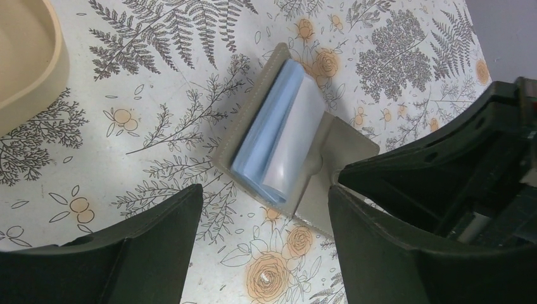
1. Relative to the gripper, is the beige oval tray at <34, 58> on the left? (yes/no)
yes
2. do i go right to grab the card holder at <342, 147>? (yes/no)
yes
